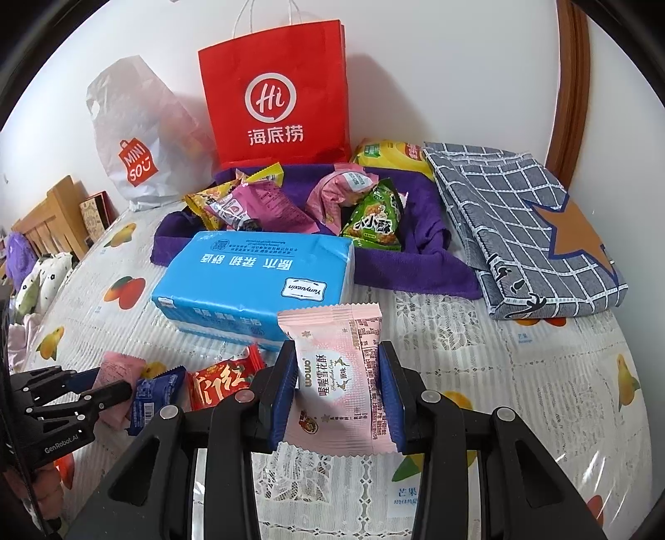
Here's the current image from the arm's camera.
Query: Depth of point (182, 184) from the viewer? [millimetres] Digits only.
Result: 383
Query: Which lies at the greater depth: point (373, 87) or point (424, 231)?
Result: point (373, 87)
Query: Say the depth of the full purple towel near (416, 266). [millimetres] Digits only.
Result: 215
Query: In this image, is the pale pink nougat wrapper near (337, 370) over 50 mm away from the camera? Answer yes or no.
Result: yes
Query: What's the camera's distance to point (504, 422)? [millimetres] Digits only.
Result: 59
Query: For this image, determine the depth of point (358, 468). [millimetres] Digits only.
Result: 130
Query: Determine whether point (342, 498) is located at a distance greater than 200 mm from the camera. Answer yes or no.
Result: no
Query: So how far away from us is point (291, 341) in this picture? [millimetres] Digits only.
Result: 114
